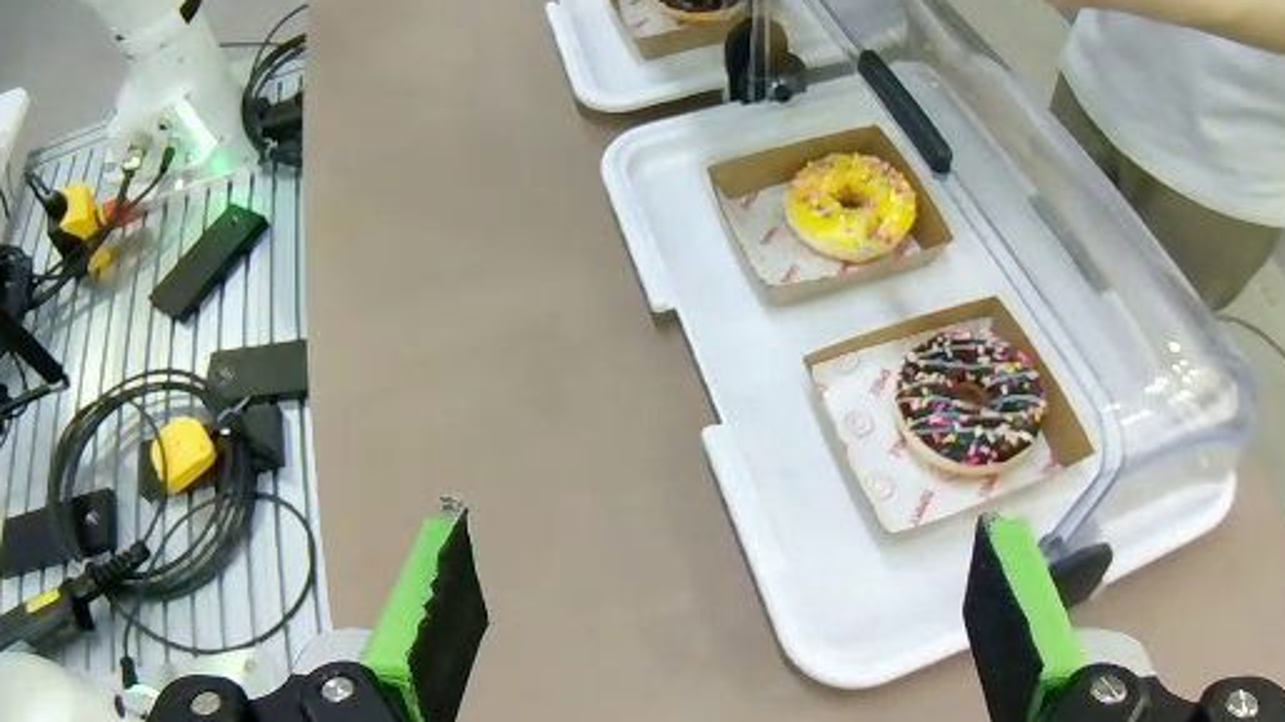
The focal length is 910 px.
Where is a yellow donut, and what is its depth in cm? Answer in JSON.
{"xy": [848, 203], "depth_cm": 65.4}
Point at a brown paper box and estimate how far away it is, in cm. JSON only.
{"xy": [738, 178], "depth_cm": 68.2}
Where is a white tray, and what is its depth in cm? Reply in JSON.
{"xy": [861, 598], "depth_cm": 48.7}
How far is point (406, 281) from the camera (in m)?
0.675
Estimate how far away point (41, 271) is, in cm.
90.0
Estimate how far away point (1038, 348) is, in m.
0.566
